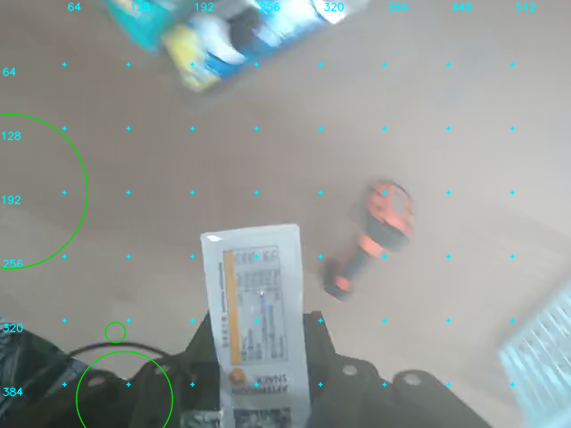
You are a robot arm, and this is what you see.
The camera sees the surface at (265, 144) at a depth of 533mm.
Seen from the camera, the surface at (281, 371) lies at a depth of 114mm.
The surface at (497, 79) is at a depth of 465mm.
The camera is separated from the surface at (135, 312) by 709mm.
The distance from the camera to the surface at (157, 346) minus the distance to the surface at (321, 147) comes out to 218mm.
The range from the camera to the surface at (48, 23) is 488mm.
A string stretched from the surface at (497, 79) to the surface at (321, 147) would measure 255mm.
